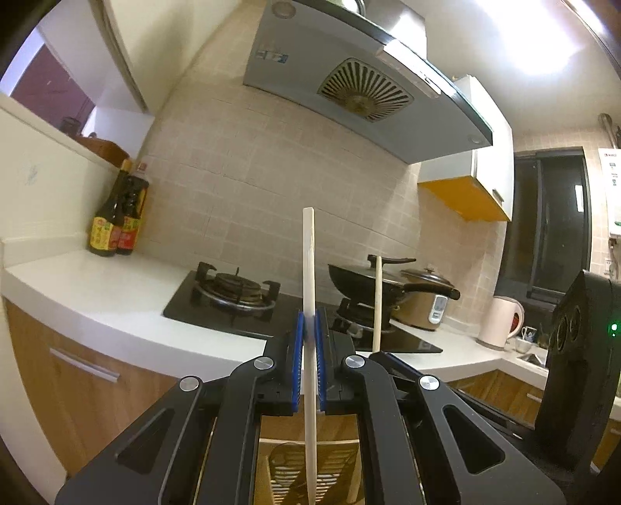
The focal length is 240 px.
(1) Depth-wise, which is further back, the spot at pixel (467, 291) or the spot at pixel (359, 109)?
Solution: the spot at pixel (467, 291)
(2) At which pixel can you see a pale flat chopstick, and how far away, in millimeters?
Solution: (309, 272), 139 mm
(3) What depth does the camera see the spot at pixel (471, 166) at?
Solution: 808 mm
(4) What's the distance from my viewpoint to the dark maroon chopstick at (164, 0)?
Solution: This image doesn't seem to have a dark maroon chopstick in it.
